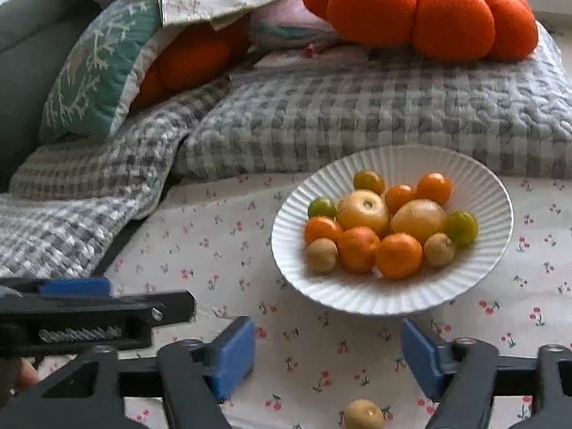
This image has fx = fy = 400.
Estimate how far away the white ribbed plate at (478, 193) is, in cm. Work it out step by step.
Physical size ~ 21.0 cm
Opposite edges: (272, 230), (511, 230)
Size in pixels = 511 - 272 = 239 px
Depth = focal length * physical size / size in pixels = 400 * 21.0 / 239 = 35.1 cm
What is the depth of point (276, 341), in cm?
32.6
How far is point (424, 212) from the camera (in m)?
0.328
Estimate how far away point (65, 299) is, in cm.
14.3
